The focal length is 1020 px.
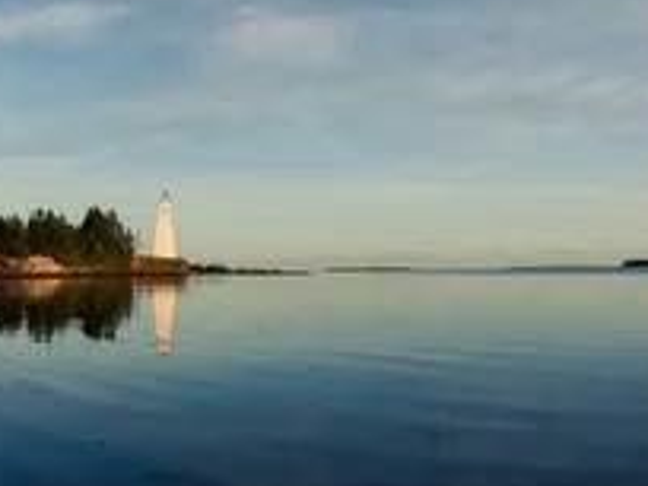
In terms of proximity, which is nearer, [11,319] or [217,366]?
[217,366]

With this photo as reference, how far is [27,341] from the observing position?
38.3 meters

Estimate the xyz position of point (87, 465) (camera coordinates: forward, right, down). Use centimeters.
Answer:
(1538, -342, 326)

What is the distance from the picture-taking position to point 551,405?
2116 centimetres

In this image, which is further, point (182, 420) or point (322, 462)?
point (182, 420)

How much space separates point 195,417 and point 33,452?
421cm

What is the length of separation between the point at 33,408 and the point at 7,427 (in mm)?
2451

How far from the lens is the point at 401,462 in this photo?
1535cm

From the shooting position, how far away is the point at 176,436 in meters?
17.9

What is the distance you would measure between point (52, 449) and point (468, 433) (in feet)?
22.6

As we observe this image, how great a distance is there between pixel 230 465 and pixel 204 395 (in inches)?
320

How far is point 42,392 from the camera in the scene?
23837 mm

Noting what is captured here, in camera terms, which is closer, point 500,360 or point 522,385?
point 522,385

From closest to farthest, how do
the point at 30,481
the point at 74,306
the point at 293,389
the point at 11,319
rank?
1. the point at 30,481
2. the point at 293,389
3. the point at 11,319
4. the point at 74,306

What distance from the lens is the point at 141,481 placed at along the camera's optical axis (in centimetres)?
1424

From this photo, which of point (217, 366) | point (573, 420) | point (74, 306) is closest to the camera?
point (573, 420)

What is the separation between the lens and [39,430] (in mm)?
18572

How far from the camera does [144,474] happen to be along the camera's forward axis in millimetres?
14648

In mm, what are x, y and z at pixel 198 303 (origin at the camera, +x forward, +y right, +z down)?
(77898, -9231, 4537)

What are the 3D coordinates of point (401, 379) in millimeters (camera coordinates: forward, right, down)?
(25989, 2020, 3487)

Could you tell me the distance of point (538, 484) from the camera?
13.8 meters

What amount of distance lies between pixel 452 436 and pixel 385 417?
2536 millimetres

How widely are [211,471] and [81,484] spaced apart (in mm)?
1804
